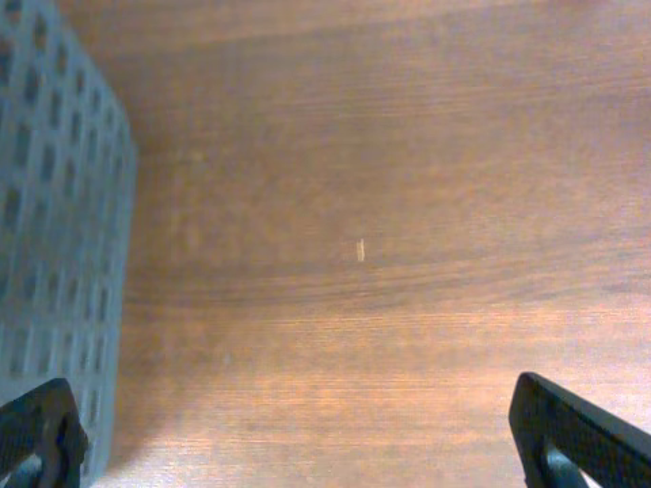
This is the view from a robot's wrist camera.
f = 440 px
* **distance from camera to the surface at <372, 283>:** 14.2 in
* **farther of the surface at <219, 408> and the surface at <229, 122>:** the surface at <229, 122>
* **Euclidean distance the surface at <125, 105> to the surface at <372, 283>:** 11.7 in
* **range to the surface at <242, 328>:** 14.1 in
